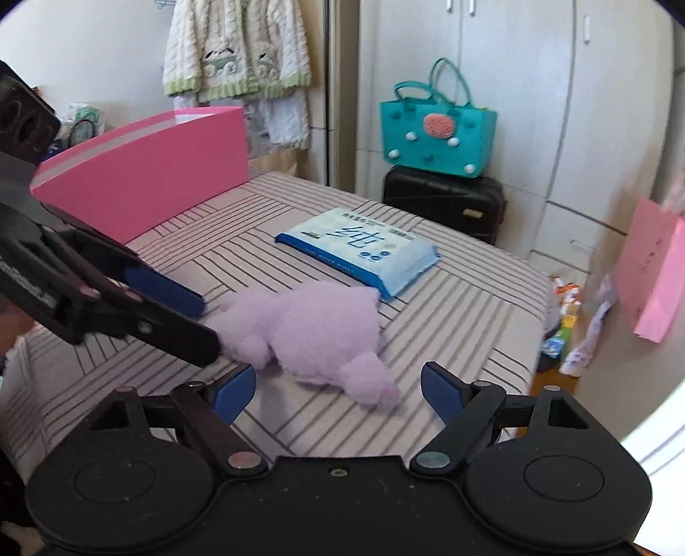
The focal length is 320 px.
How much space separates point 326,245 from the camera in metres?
0.27

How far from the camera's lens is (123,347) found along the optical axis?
0.636 feet

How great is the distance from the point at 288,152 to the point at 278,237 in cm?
112.0

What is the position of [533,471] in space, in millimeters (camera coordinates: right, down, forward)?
(37, 33, 45)

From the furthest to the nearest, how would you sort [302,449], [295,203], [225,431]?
[295,203], [302,449], [225,431]

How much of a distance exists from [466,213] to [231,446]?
2.860ft

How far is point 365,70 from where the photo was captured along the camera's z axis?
900 mm

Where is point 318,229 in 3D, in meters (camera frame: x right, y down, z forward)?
(-0.019, -0.062, 0.288)

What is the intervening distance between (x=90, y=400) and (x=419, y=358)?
0.726 ft

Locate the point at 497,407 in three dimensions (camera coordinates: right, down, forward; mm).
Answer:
(44, 31, 78)

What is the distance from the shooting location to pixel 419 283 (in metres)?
0.26

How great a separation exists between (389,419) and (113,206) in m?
0.33

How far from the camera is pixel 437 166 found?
2.688 feet

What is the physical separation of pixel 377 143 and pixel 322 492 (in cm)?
117.3

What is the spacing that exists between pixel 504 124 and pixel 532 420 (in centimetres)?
101.5

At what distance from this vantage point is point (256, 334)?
0.17m

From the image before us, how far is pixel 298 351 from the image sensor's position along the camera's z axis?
0.16 meters

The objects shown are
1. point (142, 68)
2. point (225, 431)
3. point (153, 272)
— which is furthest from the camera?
point (142, 68)

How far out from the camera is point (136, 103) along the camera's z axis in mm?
1125

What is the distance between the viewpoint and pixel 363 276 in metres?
0.24

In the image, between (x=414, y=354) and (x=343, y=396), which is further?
(x=414, y=354)

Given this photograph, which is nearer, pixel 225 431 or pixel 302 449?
pixel 225 431

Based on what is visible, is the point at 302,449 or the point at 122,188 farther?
the point at 122,188
